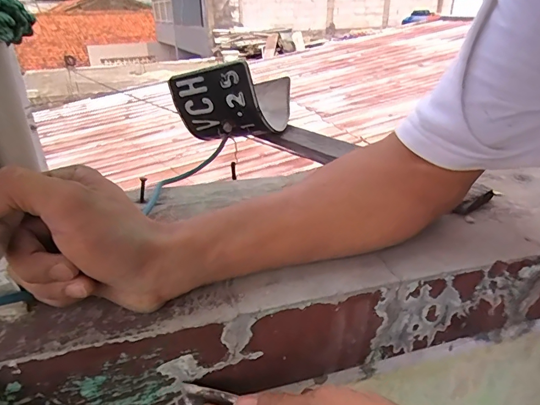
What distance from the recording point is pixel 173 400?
10.69 inches

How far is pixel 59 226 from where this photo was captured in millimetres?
204

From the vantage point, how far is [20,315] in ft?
0.837

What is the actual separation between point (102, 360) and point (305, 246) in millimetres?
149

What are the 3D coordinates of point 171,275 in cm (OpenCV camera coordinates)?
(-6.0, 4.5, 24.2)

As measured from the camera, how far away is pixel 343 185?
0.304 metres

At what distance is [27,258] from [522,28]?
13.52 inches

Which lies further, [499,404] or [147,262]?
[499,404]

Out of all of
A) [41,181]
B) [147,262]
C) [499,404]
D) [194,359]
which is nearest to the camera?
[41,181]

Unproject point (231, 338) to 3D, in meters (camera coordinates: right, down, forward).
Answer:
(-0.025, 0.090, 0.263)

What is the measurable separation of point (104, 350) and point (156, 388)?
1.91 inches

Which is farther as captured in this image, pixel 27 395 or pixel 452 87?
pixel 452 87

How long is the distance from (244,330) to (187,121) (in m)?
0.341

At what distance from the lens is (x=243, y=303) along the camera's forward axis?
0.876 feet

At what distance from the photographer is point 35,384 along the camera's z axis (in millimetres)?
235

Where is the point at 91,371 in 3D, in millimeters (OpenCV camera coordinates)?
(-109, 103, 241)

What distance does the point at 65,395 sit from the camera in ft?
0.802

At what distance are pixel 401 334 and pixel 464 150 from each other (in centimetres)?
15.0

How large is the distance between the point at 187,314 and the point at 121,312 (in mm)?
44

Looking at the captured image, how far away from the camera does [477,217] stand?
0.369 m

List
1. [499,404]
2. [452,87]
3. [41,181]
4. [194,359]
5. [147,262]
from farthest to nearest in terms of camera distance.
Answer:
[499,404]
[452,87]
[194,359]
[147,262]
[41,181]

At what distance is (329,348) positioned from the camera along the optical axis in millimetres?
294
